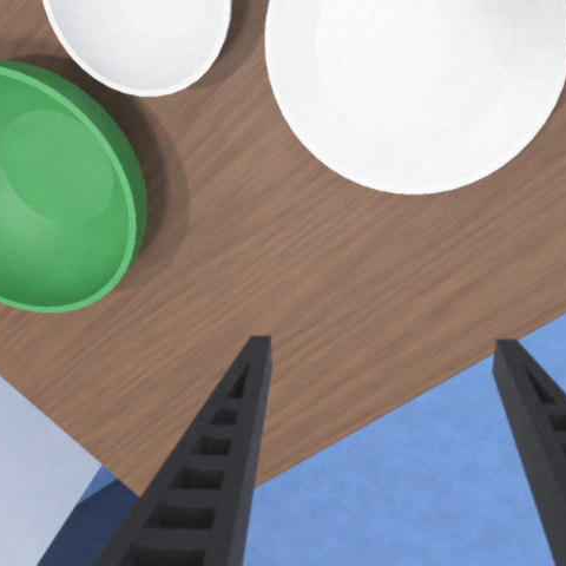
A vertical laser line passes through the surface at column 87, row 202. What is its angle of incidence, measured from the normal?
0°

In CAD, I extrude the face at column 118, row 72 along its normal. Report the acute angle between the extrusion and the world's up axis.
72°

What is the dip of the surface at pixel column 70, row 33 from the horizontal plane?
76°

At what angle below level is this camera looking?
58°

